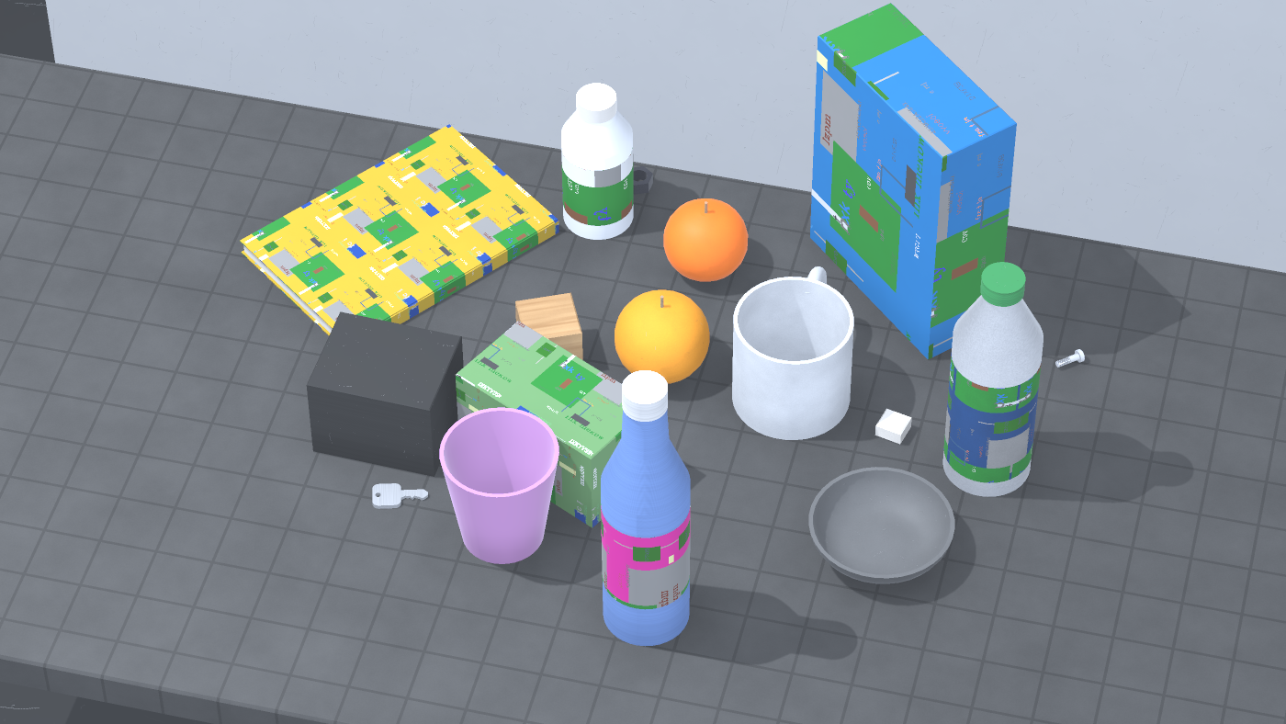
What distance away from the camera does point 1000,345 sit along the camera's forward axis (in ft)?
8.74

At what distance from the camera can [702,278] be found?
2893 mm

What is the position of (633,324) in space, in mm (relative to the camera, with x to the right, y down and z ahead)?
(-7, -27, 2807)

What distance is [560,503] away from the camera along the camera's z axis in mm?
2760

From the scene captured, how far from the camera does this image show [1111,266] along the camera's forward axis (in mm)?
2924

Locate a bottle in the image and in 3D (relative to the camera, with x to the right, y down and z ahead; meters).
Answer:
[993, 387], at (0.242, 0.017, 2.685)

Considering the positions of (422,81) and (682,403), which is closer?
(682,403)

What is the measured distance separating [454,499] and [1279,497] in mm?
588

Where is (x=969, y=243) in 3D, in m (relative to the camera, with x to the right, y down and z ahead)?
(0.234, -0.085, 2.793)

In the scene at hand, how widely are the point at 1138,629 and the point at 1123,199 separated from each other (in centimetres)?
76.6

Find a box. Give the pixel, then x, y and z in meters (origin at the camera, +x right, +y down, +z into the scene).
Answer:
(384, 393), at (-0.182, 0.022, 2.742)

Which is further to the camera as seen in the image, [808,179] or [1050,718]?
[808,179]

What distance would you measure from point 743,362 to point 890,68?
0.767 feet

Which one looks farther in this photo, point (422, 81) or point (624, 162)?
point (422, 81)

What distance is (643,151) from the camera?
3476 mm

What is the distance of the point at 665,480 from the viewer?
8.430ft

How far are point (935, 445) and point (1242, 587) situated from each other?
246mm

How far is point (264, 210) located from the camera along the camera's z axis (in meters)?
2.97

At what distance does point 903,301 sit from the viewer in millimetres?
2854
